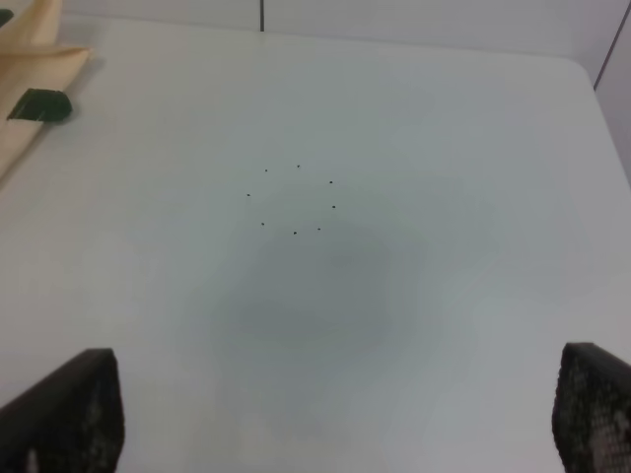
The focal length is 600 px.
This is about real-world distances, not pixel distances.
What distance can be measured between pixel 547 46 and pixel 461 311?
39.5 centimetres

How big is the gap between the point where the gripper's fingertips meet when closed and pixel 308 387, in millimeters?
280

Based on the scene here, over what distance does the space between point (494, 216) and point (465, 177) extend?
5.1cm

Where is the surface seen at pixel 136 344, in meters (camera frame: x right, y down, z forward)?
(-0.123, 0.073, 0.410)

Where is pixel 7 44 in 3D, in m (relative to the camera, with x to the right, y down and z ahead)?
(-0.317, -0.197, 0.618)

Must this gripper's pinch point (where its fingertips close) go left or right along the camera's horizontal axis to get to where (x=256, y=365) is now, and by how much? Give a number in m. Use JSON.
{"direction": "left", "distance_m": 0.043}

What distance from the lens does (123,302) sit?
1.427 ft

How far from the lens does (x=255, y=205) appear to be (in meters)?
0.511

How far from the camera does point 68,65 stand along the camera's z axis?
627 mm

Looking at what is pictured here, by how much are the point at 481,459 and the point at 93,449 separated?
11.77 inches

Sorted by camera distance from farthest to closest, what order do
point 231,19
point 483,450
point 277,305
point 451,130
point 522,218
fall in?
point 231,19 → point 451,130 → point 522,218 → point 277,305 → point 483,450

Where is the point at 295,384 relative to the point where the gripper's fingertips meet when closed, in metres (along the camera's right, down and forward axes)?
(-0.017, 0.067, 0.273)

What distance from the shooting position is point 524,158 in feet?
1.855

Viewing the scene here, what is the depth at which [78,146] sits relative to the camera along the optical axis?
55.6cm

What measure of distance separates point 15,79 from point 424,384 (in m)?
0.494

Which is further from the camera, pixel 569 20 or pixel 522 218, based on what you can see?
pixel 569 20

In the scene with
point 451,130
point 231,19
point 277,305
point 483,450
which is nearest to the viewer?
point 483,450

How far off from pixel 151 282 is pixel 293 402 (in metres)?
0.145

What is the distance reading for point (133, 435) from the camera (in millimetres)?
364

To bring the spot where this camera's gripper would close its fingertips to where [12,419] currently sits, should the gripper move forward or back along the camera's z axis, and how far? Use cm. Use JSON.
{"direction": "back", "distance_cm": 2.6}

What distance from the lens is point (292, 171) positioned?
54.3 centimetres

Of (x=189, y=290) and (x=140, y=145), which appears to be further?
(x=140, y=145)

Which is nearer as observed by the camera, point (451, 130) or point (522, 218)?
point (522, 218)

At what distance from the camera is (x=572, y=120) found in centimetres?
60.7

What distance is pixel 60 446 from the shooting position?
0.346 ft

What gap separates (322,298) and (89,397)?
0.332 metres

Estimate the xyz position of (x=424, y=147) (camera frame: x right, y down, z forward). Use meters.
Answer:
(0.102, -0.086, 0.572)
